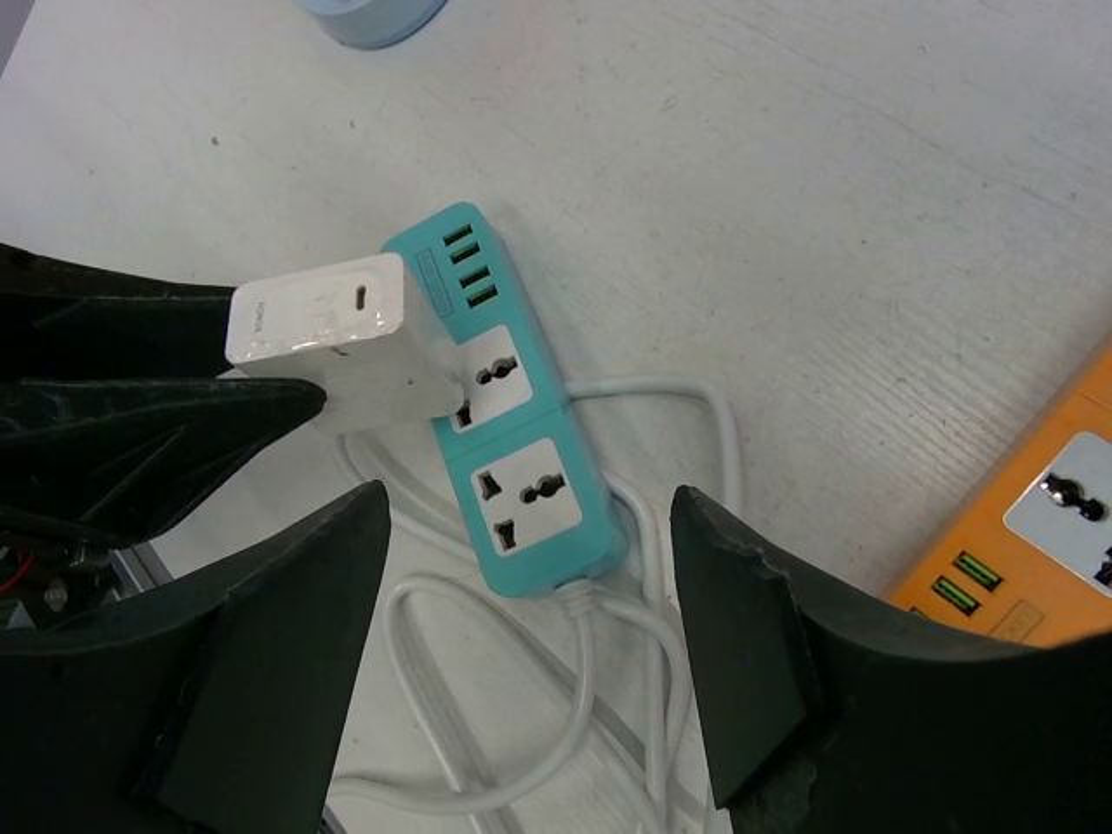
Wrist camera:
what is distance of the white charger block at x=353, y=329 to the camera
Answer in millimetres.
About 191 millimetres

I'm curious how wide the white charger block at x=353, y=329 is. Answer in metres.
About 0.062 metres

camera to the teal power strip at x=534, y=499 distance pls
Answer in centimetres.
About 24.6 centimetres

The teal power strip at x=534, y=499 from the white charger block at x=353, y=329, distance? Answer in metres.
About 0.091 metres

